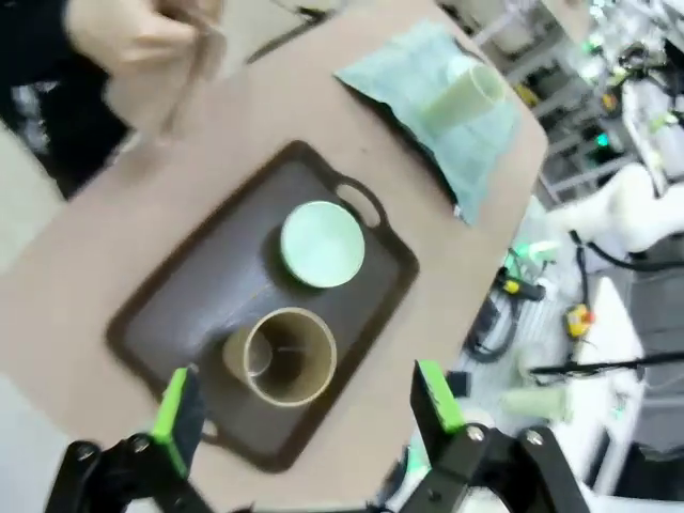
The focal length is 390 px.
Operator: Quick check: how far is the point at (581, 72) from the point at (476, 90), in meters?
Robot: About 1.862 m.
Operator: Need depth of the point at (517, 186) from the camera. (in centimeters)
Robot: The point at (517, 186) sits about 83.0 cm away.
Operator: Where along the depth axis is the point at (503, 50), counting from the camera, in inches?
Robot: 101.7 in or so.
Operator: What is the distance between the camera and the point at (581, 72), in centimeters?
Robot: Estimated at 173.5 cm.
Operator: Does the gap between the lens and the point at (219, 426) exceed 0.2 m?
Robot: yes
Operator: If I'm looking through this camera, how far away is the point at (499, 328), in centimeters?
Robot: Maybe 91.3 cm.
